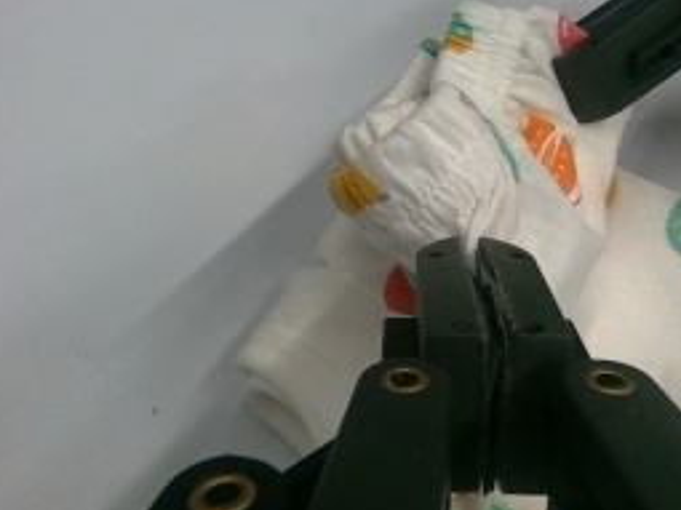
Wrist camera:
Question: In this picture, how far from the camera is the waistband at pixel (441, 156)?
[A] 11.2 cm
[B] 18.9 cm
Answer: A

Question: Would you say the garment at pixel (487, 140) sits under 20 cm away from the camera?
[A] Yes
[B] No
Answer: A

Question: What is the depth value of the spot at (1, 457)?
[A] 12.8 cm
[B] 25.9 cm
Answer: A

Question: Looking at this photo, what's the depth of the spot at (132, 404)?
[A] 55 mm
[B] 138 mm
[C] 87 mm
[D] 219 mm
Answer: B

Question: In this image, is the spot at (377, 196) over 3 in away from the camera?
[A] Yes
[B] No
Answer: A

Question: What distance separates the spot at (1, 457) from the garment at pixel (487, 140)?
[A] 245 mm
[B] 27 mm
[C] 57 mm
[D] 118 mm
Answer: D

